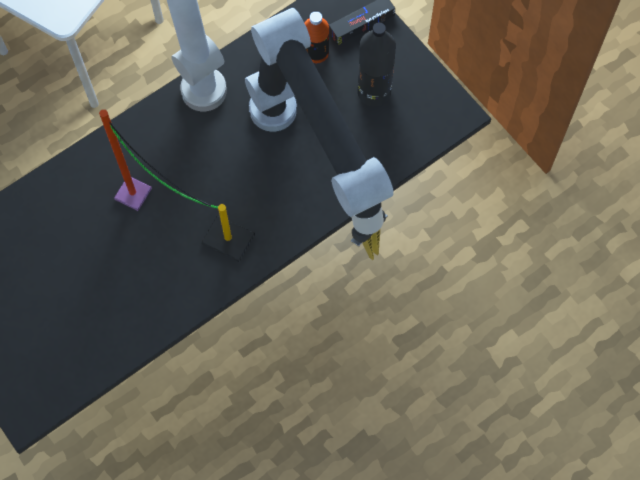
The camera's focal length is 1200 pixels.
The photo places the box at 361,20 at a depth of 317 cm.
The photo places point 302,68 at a depth of 258 cm.
The photo places the bottle at 318,37 at a depth of 305 cm.
The photo places point 373,231 at a depth of 265 cm.
